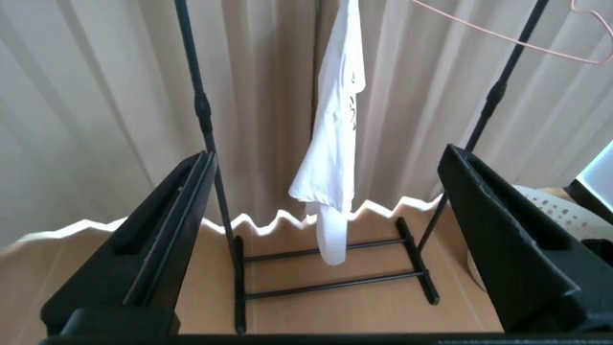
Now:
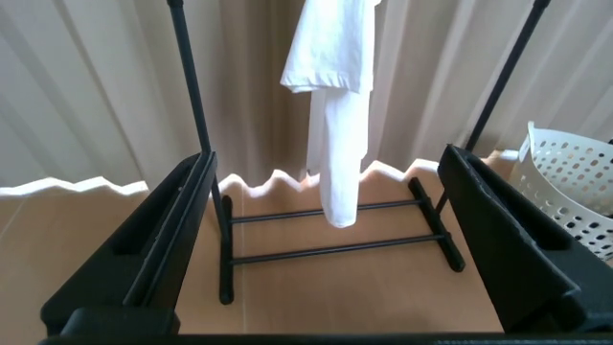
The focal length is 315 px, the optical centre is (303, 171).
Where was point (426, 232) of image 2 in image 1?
[409, 269]
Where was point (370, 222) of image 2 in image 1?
[360, 260]
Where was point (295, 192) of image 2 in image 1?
[297, 231]
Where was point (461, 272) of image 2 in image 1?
[436, 305]
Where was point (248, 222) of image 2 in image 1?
[257, 261]
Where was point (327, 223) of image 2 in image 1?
[322, 261]
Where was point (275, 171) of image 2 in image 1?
[279, 211]
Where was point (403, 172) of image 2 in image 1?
[391, 210]
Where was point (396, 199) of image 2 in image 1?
[383, 238]
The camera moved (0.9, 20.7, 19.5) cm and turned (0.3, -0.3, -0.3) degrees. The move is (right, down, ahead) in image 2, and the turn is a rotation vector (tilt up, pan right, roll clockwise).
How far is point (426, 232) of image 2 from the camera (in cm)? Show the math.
Same point in image 1: (409, 269)
Lens distortion: small
With the camera's turn undone = (409, 269) rotated by (-0.3, 0.3, 0.3) degrees = (410, 272)
Parallax in y = 272 - 232 = 40 px
Pixels from centre = 272 - 171 = 101 px
Depth = (focal length * move down - pixels from centre * move ahead) / parallax = (315 * 20.7 - 101 * 19.5) / 40 = (6520.5 - 1969.5) / 40 = 4551 / 40 = 113.8 cm
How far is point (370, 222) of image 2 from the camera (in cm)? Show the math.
Same point in image 1: (360, 260)
Lens distortion: small
With the camera's turn undone = (360, 260) rotated by (-0.3, 0.3, 0.3) degrees = (361, 262)
Parallax in y = 262 - 222 = 40 px
Pixels from centre = 262 - 171 = 91 px
Depth = (focal length * move down - pixels from centre * move ahead) / parallax = (315 * 20.7 - 91 * 19.5) / 40 = (6520.5 - 1774.5) / 40 = 4746 / 40 = 118.7 cm
